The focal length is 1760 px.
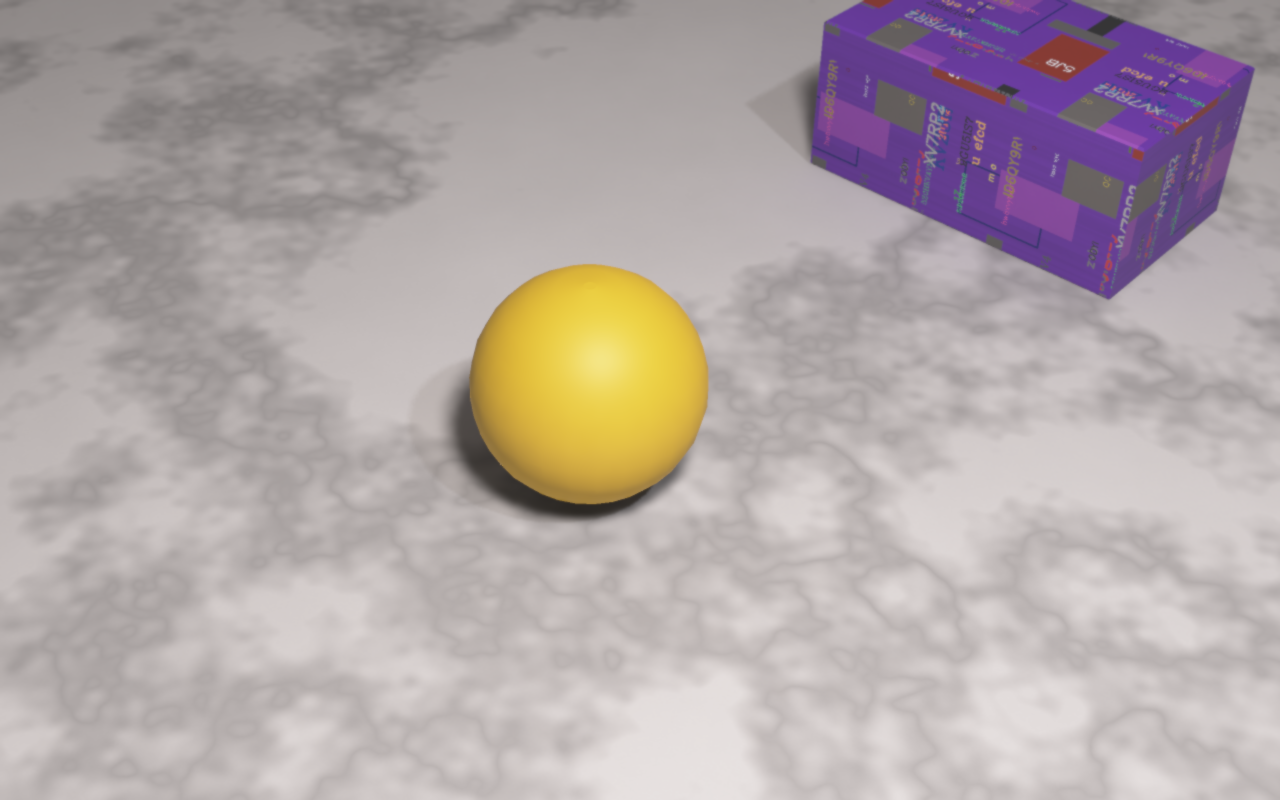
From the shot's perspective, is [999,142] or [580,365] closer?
[580,365]

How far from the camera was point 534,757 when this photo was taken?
43.1cm

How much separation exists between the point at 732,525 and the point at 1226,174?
27.2 centimetres

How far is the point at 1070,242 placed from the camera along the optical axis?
58.5 cm

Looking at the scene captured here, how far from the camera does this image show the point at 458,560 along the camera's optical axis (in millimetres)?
483

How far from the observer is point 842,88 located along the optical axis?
0.621m

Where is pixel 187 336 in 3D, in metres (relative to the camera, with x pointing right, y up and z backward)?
(-0.144, 0.020, -0.559)

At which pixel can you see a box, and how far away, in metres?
[1031, 127], 0.574 metres

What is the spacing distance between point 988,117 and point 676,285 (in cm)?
11.7

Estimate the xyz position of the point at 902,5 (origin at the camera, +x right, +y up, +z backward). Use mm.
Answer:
(93, 139, -622)

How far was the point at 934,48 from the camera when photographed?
59.8 cm

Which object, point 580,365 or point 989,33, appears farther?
point 989,33

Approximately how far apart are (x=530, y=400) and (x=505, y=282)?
13.1 cm

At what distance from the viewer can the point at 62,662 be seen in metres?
0.451

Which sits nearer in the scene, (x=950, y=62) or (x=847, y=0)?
(x=950, y=62)

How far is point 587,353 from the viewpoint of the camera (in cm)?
45.9

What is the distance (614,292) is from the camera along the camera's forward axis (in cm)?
46.9

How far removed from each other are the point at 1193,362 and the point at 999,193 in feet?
0.285
